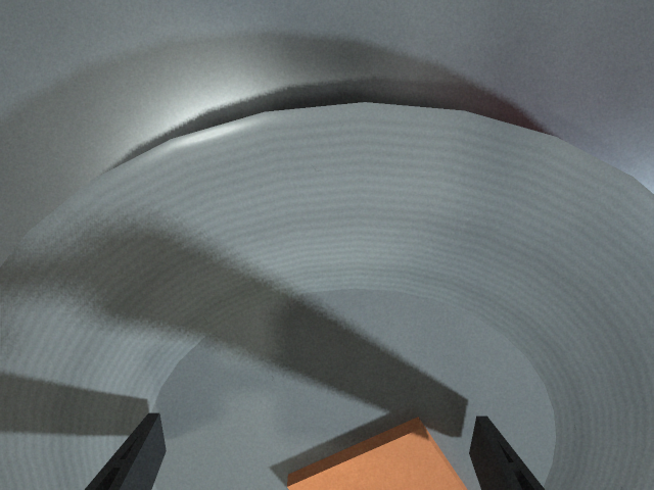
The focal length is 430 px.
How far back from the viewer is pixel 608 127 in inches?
4.52

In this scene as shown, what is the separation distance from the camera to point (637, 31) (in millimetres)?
106

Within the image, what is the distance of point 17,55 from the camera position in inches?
4.22

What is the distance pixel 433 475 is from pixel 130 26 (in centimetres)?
16.8

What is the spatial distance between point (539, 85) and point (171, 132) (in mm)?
98

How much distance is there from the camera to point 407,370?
0.461 ft

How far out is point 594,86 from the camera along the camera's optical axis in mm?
111

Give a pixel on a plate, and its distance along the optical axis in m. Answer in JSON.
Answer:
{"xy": [335, 303], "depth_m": 0.131}

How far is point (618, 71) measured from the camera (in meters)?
0.110

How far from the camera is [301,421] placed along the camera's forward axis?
149mm

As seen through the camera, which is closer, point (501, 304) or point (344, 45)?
point (344, 45)

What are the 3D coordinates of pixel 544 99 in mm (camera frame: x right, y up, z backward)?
(57, 38, -112)

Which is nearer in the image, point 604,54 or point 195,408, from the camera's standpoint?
point 604,54

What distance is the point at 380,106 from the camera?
3.74 inches

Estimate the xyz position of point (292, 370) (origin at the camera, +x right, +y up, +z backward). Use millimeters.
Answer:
(-11, -41, -140)

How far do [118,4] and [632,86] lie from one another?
0.131 metres
